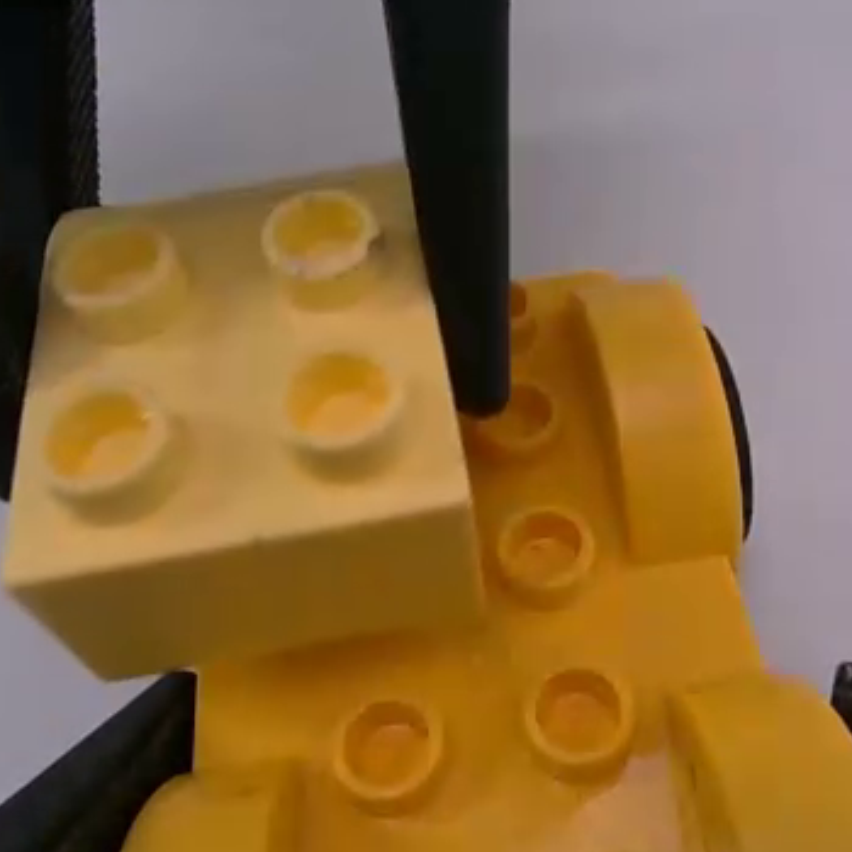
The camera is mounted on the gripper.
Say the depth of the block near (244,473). 0.069 m
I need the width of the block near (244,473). 0.032 m
